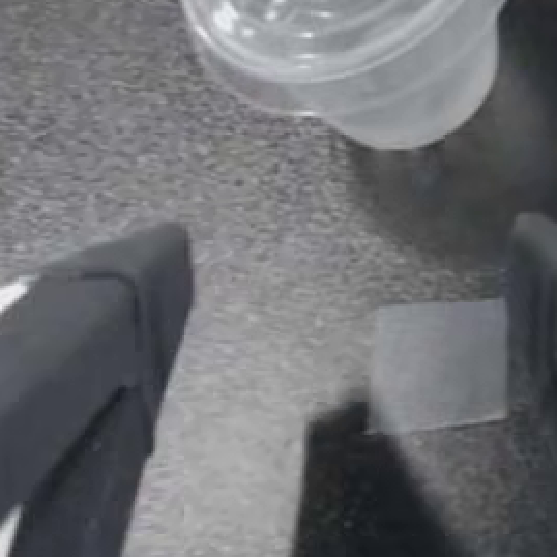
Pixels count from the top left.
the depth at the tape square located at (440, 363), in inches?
6.8 in

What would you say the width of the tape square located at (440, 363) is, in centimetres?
1.9 cm

